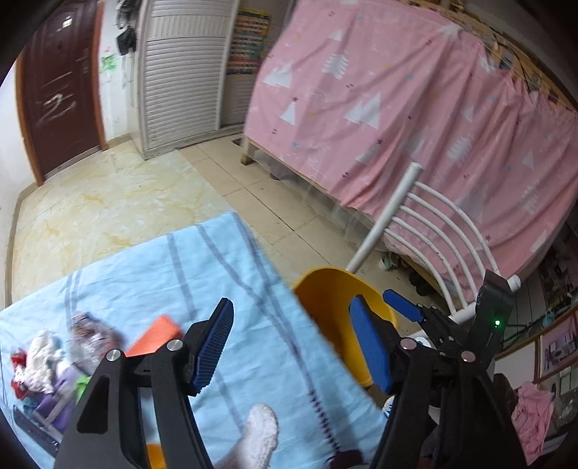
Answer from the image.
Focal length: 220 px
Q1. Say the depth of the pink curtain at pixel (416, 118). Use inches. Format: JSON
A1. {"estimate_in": 33.4}

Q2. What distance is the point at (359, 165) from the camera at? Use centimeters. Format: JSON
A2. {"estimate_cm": 108.2}

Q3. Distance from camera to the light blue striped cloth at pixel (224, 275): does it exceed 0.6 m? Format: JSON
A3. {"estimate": false}

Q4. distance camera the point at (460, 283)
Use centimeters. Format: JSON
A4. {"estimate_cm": 90.3}

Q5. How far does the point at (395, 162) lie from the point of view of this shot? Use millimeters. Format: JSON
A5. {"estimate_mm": 1006}

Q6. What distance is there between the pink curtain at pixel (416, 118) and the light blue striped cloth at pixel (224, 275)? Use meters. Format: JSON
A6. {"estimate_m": 1.146}

